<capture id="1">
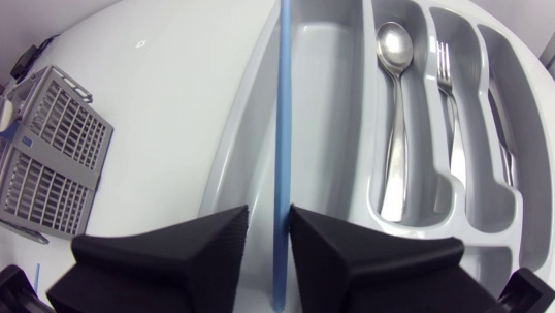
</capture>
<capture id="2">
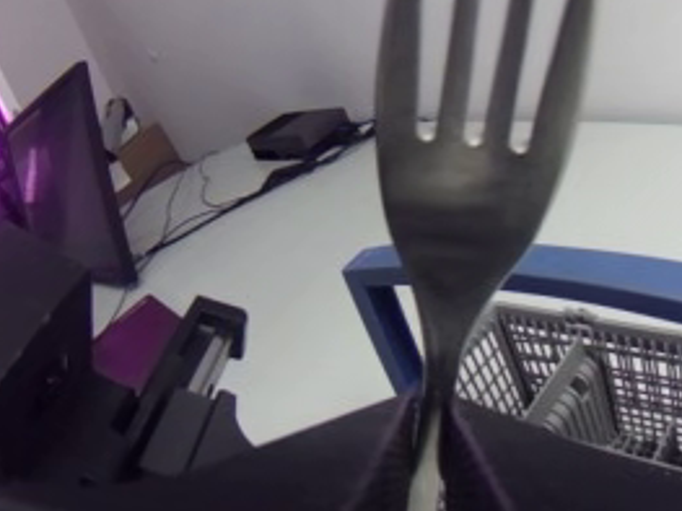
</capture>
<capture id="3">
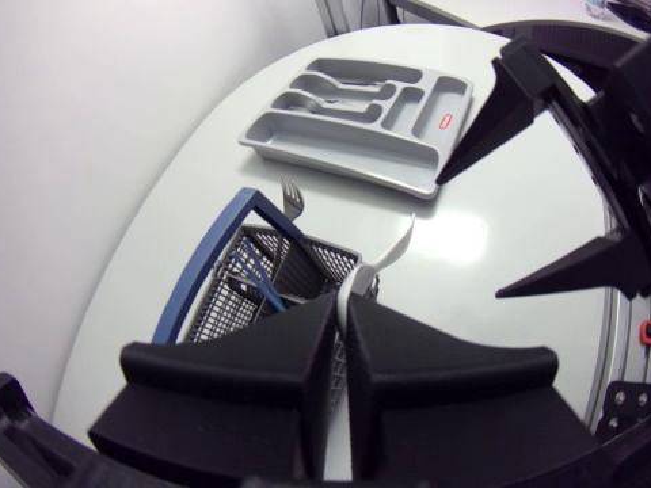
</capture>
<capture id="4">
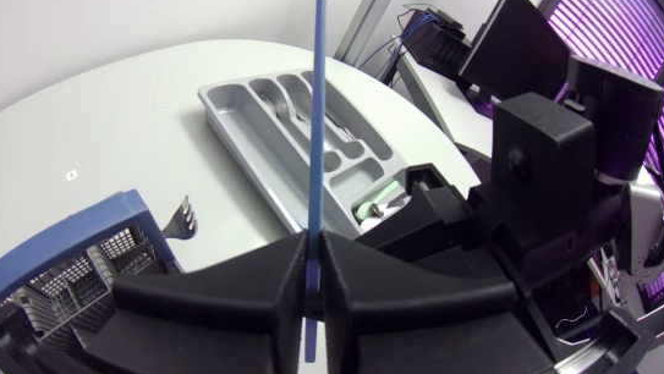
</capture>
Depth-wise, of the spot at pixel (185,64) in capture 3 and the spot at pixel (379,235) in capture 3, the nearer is the spot at pixel (379,235) in capture 3.
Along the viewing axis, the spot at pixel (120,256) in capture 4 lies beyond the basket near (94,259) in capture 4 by 3 cm.
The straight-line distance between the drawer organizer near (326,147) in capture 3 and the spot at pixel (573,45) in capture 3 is 209 cm.
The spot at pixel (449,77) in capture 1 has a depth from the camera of 19 cm.
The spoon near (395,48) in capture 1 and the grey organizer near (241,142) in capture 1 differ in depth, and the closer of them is the grey organizer.
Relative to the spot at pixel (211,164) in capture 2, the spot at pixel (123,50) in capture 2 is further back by 63 cm.
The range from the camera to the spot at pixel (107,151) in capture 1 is 22 cm.
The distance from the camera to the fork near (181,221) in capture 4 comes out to 17 cm.
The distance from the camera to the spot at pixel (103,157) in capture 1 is 21 cm.
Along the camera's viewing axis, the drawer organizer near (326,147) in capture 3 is 52 cm out.
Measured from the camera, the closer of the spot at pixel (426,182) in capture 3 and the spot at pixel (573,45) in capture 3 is the spot at pixel (426,182) in capture 3.
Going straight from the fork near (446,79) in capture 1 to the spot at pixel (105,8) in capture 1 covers 82 cm.
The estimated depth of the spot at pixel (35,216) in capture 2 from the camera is 123 cm.
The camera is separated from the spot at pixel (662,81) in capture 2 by 63 cm.
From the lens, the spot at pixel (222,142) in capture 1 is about 14 cm away.
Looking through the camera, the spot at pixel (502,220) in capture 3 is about 37 cm away.
